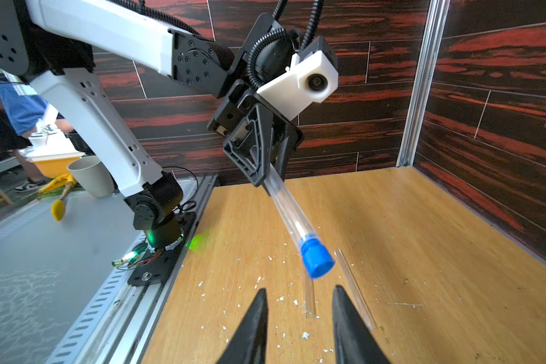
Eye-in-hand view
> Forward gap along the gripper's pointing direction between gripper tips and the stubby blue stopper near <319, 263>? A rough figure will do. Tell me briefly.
Still 22 mm.
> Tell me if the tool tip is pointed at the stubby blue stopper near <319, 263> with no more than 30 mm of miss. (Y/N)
Y.
